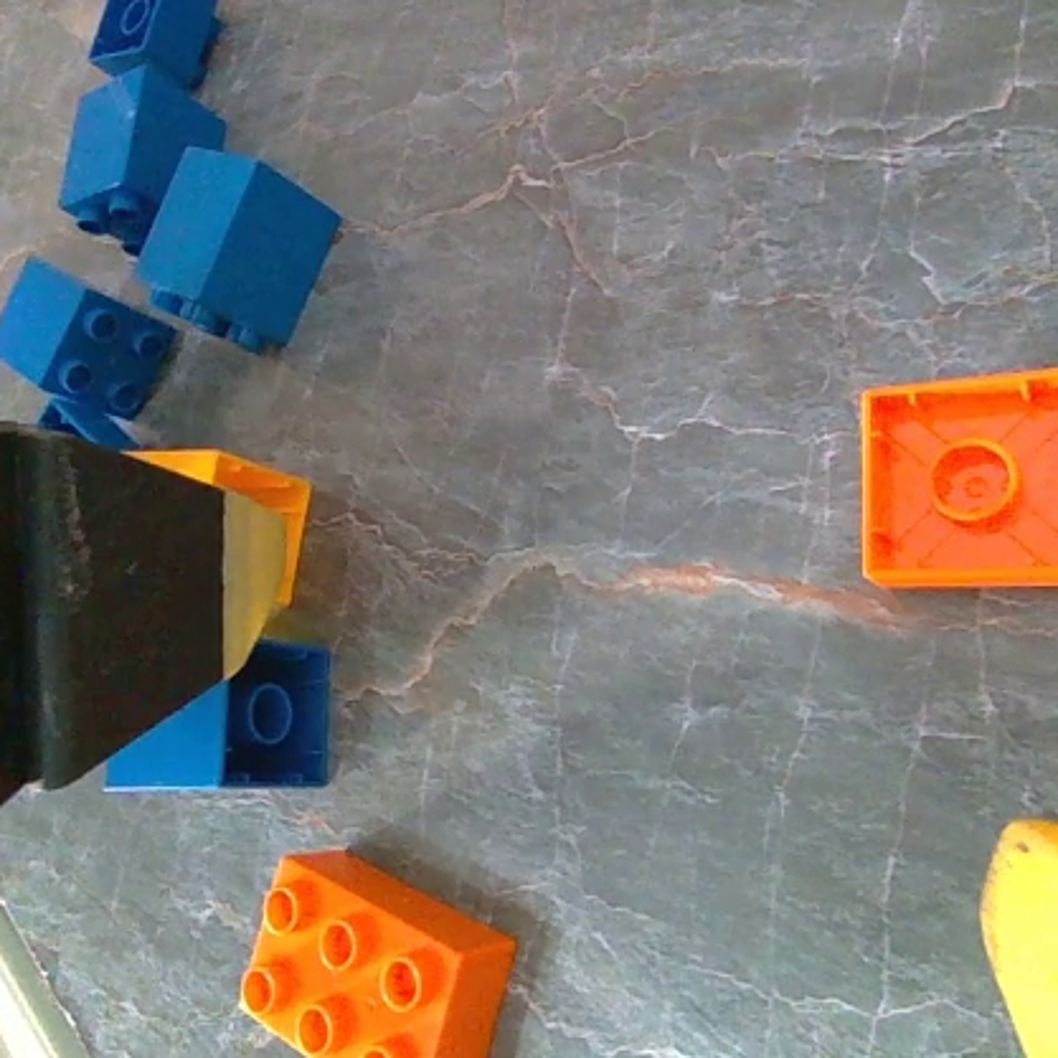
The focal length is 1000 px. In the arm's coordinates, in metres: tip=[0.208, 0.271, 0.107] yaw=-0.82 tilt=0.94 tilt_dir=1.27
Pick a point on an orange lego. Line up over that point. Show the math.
Orange lego: at (376, 980)
Spot straight below the gripper: (800, 850)
Error right in the picture ≈ -0.074 m
Error up in the picture ≈ -0.022 m
Picture right, in the arm's axes = (cos(yaw), sin(yaw)) = (cos(-0.82), sin(-0.82)) = (0.682, -0.731)
Picture up, in the arm's axes = (-sin(yaw), cos(yaw)) = (0.731, 0.682)
Move = error right * picture right + error up * picture up = -0.074 * (0.682, -0.731) + (-0.022) * (0.731, 0.682) = (-0.067, 0.039) m
Target = tip + move = (0.208, 0.271) + (-0.067, 0.039) = (0.141, 0.310) m
Length of the move = sqrt((-0.067)^2 + 0.039^2) = 0.078 m
Lined up before moving (within 0.02 m)? 0.078 >= 0.02, so no
